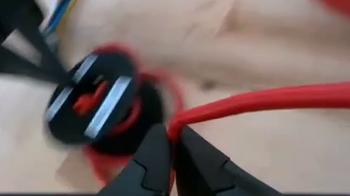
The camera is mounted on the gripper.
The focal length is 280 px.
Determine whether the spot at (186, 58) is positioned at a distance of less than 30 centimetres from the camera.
Yep.

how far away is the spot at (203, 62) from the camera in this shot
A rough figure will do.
18 centimetres.

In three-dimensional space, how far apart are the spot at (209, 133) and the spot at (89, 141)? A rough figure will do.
7 centimetres.

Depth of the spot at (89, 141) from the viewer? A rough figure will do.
14 centimetres.

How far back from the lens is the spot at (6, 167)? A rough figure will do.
21 centimetres.

